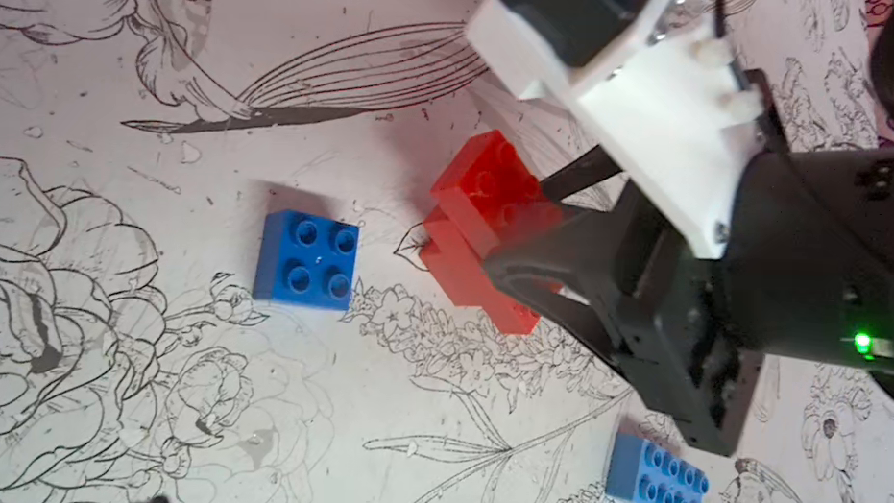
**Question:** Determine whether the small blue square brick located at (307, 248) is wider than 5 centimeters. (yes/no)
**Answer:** No.

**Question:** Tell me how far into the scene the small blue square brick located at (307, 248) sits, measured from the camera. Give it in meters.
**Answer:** Roughly 0.242 meters.

